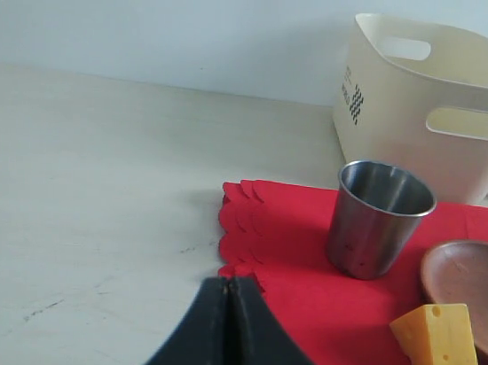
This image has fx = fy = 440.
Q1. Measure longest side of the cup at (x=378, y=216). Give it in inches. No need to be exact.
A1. Roughly 4 in.

